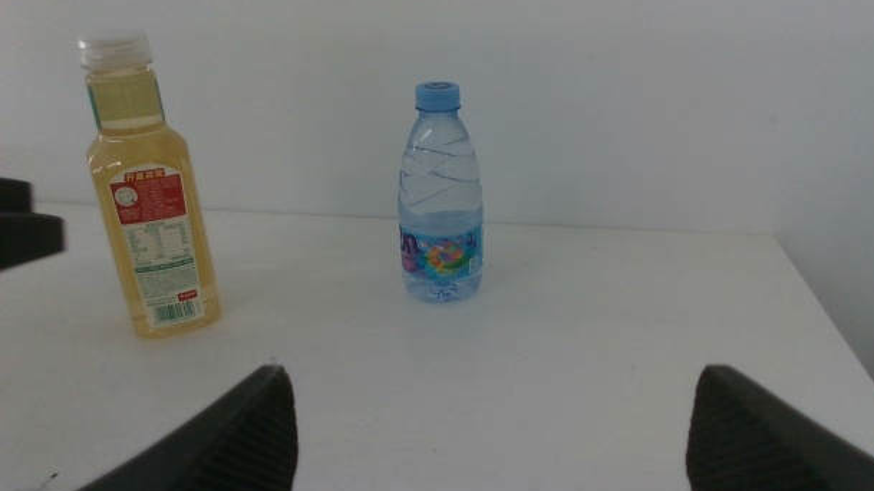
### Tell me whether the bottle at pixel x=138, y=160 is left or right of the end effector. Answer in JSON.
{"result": "left"}

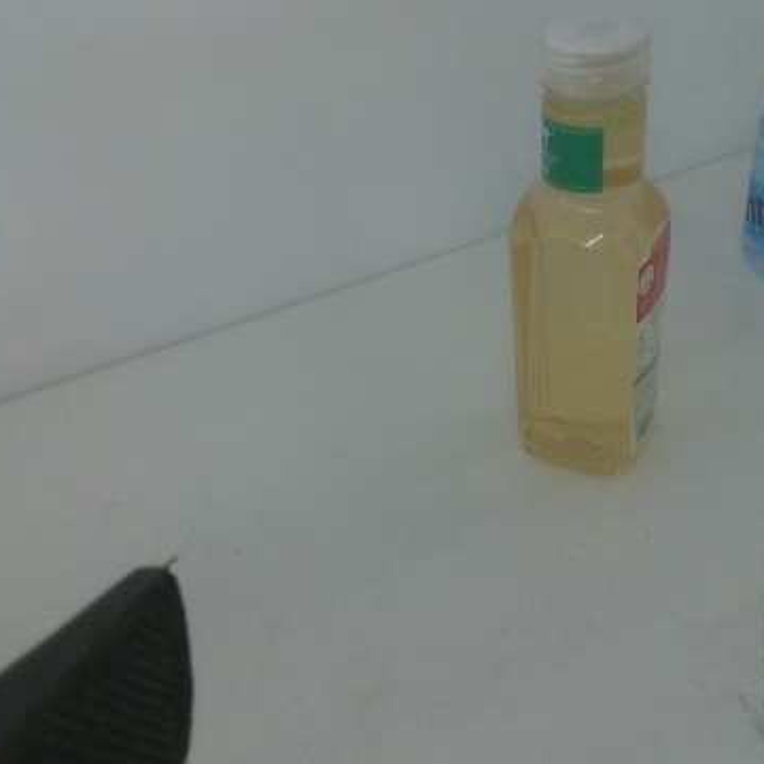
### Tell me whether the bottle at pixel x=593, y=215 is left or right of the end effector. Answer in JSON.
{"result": "right"}

